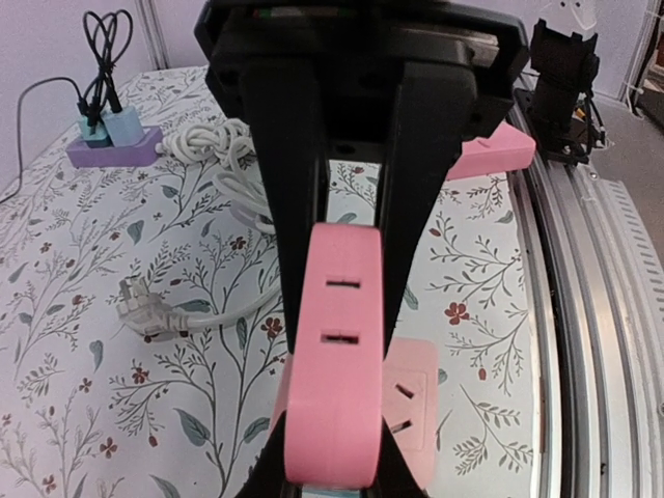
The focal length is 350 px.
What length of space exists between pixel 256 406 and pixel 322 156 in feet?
0.56

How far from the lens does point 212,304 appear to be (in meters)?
0.26

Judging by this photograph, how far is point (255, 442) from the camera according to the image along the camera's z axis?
7.36 inches

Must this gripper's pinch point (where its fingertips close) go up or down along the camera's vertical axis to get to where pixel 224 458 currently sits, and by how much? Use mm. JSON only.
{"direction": "down", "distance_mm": 76}

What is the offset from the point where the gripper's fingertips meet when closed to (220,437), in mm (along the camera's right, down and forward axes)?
(-66, 66, 96)

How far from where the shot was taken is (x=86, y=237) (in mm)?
313

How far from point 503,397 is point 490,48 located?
0.20 meters

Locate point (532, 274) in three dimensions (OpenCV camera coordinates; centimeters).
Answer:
(17.5, 2.6, 26.8)

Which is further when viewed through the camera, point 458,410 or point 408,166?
point 458,410

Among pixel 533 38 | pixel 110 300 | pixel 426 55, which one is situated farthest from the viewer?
pixel 533 38

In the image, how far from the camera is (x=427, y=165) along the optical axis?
82 mm

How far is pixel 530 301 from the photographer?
25.1cm

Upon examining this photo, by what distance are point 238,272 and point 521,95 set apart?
0.49 m

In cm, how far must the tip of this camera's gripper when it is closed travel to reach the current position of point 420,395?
4.2

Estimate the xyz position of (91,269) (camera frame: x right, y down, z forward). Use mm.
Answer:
(-223, 24, 283)

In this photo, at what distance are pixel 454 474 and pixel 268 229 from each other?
8.95 inches

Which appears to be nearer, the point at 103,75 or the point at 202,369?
the point at 202,369

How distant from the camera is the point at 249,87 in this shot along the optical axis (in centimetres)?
8.1

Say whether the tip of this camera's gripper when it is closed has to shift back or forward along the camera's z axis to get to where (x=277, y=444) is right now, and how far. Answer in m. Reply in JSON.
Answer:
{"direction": "back", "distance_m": 0.019}

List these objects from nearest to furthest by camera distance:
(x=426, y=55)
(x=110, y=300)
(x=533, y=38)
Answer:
(x=426, y=55) < (x=110, y=300) < (x=533, y=38)

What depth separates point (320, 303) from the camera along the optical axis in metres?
0.07

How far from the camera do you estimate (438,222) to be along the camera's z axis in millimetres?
300

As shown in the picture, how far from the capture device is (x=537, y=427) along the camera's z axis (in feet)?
0.59

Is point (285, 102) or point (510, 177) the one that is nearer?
point (285, 102)

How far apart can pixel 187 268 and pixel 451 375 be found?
0.22 meters

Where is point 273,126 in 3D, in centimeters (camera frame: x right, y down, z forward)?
(-1.3, -2.9, 8.3)

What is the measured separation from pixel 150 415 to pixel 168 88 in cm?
57.1
